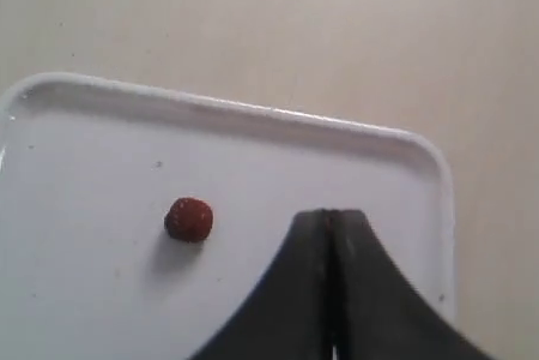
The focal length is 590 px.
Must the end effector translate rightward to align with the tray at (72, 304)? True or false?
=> false
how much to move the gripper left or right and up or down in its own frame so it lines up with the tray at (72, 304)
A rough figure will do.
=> left 12 centimeters / down 13 centimeters
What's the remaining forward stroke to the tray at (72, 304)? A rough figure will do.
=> around 14 centimeters
